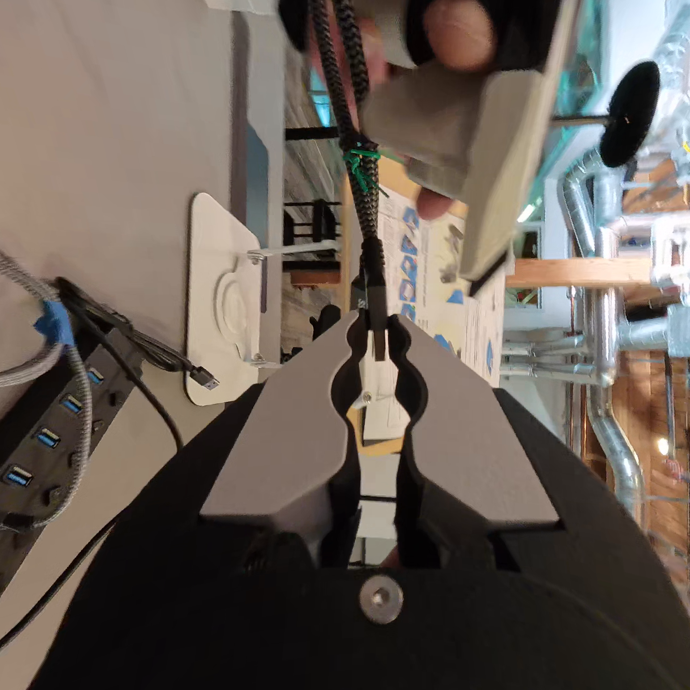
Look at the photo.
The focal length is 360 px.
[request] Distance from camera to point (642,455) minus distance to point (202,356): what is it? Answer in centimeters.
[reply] 304.5 centimeters
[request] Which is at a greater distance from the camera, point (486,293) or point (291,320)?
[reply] Point (291,320)
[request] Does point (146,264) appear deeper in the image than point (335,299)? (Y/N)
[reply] N
